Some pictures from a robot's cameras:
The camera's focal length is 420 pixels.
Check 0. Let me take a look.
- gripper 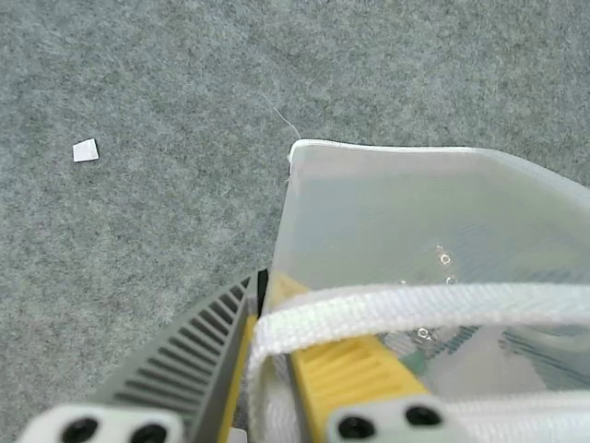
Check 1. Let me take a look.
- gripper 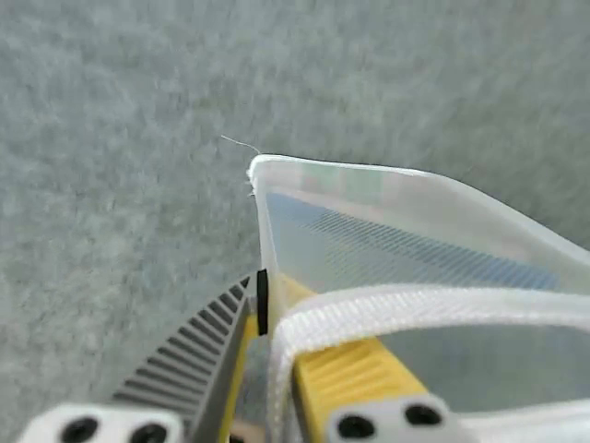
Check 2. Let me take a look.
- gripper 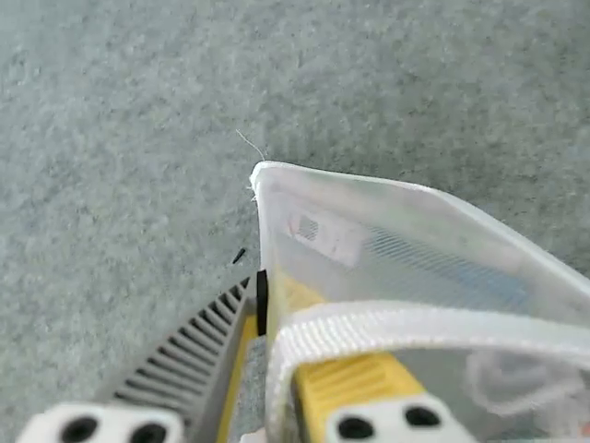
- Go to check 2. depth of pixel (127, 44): 31.7 cm.
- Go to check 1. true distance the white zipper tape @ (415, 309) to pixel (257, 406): 21.7 cm.
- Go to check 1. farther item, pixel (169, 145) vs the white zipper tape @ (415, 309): Pixel (169, 145).
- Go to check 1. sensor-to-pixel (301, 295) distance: 11.0 cm.
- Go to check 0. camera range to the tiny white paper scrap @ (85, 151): 26.1 cm.
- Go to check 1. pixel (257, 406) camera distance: 28.1 cm.
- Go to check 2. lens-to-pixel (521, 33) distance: 32.5 cm.
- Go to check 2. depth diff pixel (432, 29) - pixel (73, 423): 25.5 cm.
